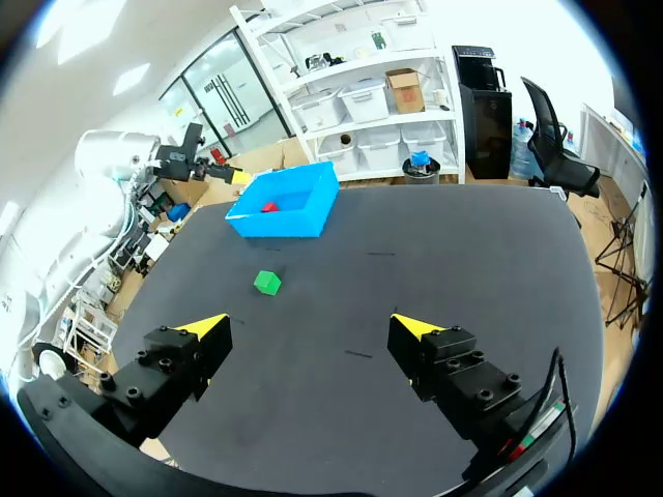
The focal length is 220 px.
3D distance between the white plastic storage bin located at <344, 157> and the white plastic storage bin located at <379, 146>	283 mm
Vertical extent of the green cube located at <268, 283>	26 mm
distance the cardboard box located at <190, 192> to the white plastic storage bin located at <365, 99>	3089 mm
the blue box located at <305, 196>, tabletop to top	73 mm
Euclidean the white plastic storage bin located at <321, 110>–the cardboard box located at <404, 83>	568 mm
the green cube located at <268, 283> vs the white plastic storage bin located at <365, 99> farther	The white plastic storage bin
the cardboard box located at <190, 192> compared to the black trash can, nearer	The black trash can
